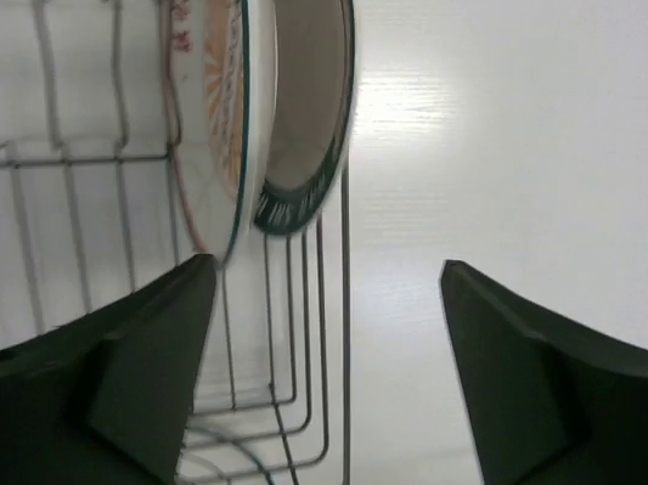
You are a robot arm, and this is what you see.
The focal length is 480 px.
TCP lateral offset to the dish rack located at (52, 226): Left by 18 centimetres
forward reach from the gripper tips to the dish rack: 11 centimetres
